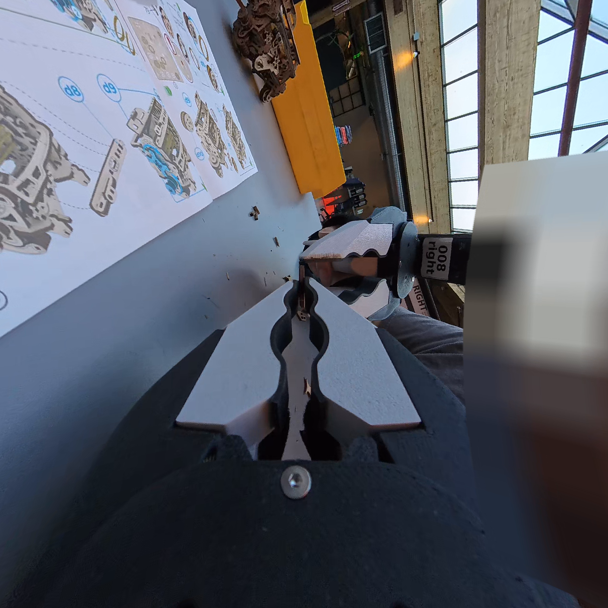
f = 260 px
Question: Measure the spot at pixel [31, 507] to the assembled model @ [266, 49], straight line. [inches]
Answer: 18.0 in

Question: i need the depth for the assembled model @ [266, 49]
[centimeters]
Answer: 32.5 cm

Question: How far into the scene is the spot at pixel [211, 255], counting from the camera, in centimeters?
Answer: 17.2 cm

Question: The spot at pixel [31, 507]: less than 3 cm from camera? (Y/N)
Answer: N

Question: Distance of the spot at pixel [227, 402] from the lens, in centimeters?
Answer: 7.0 cm

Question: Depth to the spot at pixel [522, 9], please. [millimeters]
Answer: 2837 mm

